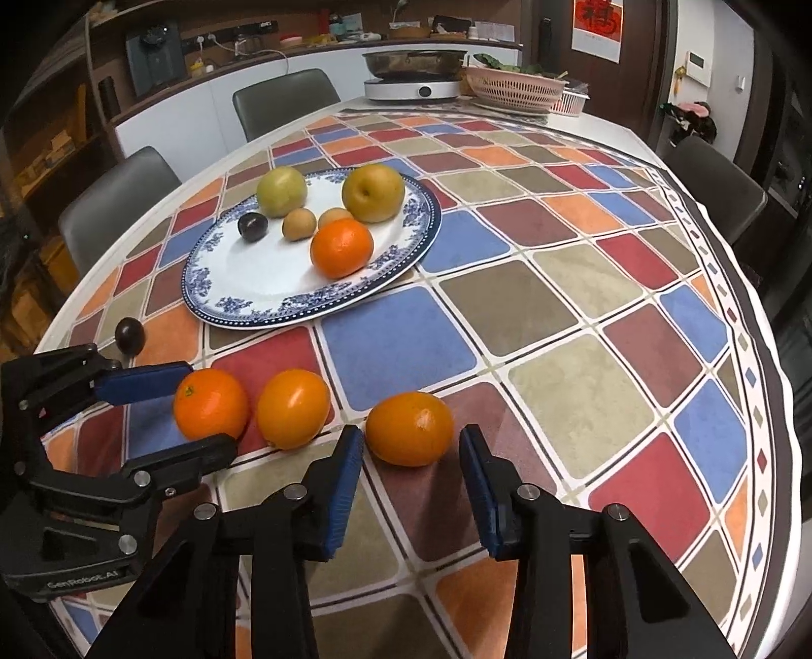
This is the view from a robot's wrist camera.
Sweeping your eyes across from the right edge, would the blue-and-white plate at (238, 284) be seen before or after the midpoint? Answer in JSON.

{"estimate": "after"}

In a per-half count of items, which half's total, left or right, does the blue-and-white plate at (238, 284) not add to? Answer in JSON.

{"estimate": "right"}

Looking at a see-through print of this image from the printed side, is the orange at (410, 429) to the right or left of the dark fruit at (252, 225)? Answer in JSON.

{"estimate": "right"}

If a divider is placed between the dark fruit at (252, 225) and the orange at (410, 429), on which side of it in the image does the dark fruit at (252, 225) end up, right or left? Answer in JSON.

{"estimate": "left"}

Suppose a laser rangefinder on the camera measures both. Which reflection returns later, the orange at (410, 429) or the small tan fruit at (300, 223)? Answer in JSON.

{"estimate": "the small tan fruit"}

